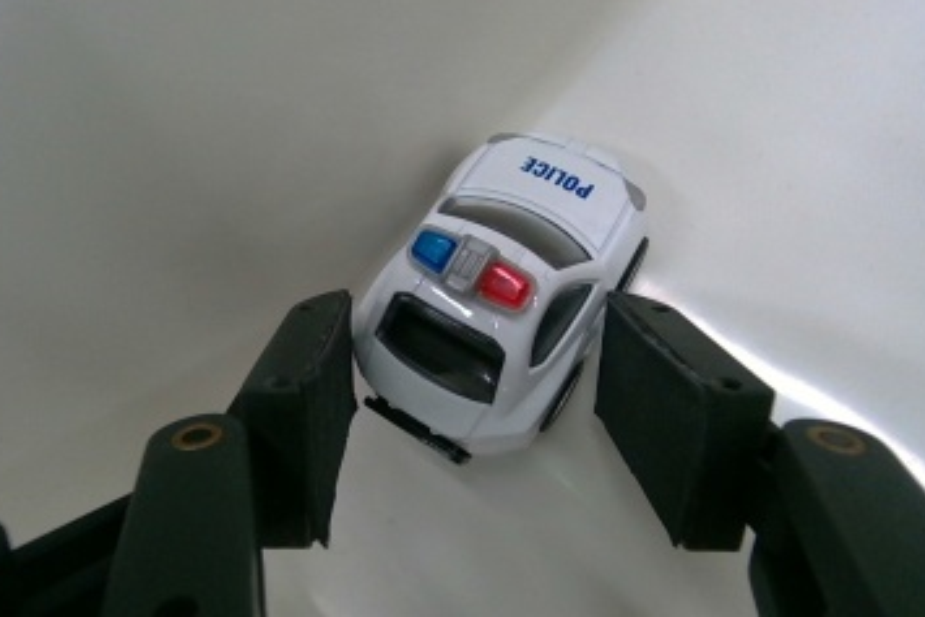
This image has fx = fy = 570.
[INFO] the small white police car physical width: 3 centimeters
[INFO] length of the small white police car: 6 centimeters
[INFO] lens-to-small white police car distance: 9 centimeters
